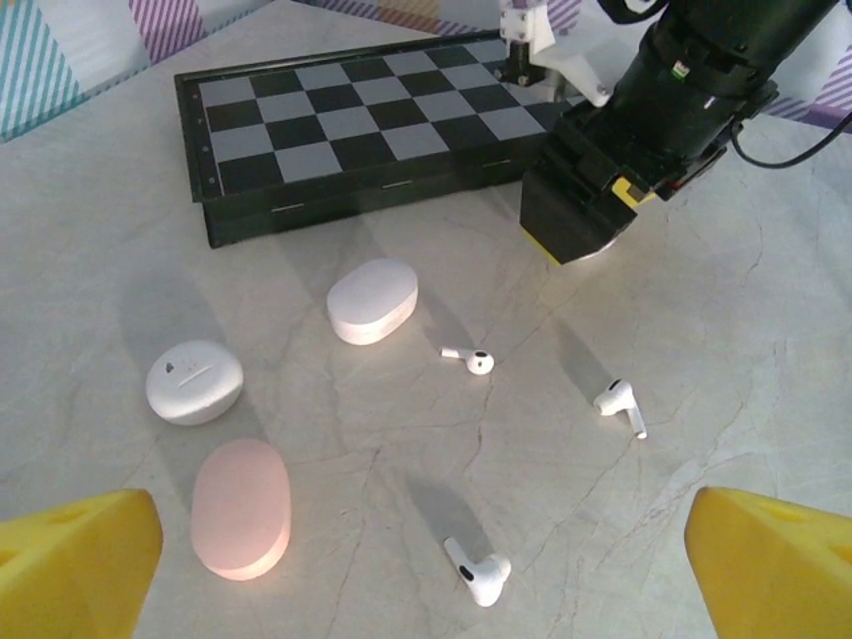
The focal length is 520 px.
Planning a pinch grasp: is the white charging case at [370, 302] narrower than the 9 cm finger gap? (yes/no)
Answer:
yes
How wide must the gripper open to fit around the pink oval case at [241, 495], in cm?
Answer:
4.2 cm
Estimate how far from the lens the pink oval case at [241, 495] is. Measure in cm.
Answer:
22.8 cm
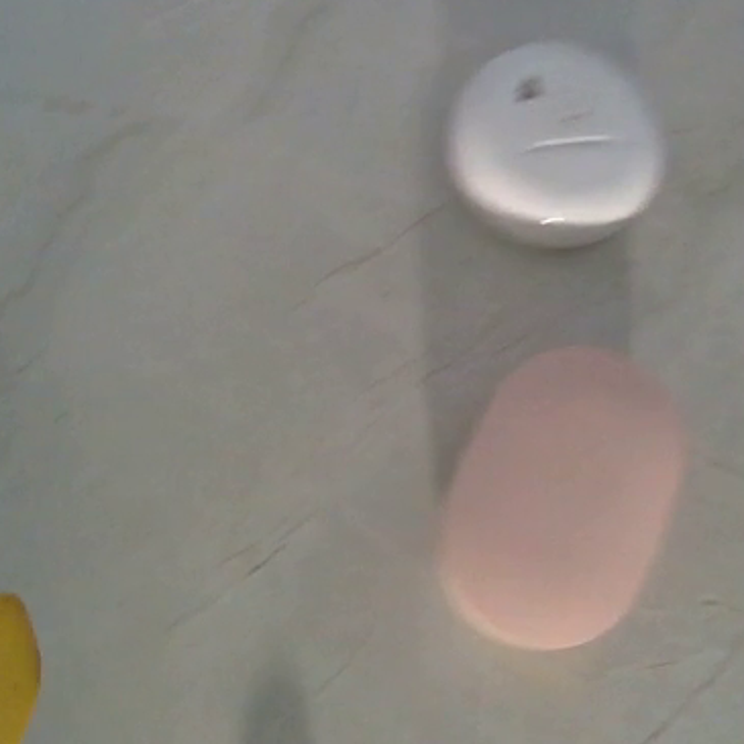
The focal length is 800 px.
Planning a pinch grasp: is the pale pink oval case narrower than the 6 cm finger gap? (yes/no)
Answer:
yes
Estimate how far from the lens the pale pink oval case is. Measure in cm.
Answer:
15.3 cm
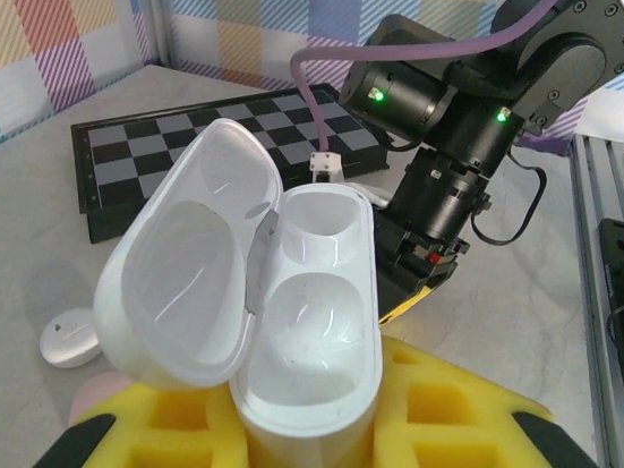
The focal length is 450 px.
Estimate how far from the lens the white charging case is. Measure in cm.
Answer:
6.9 cm
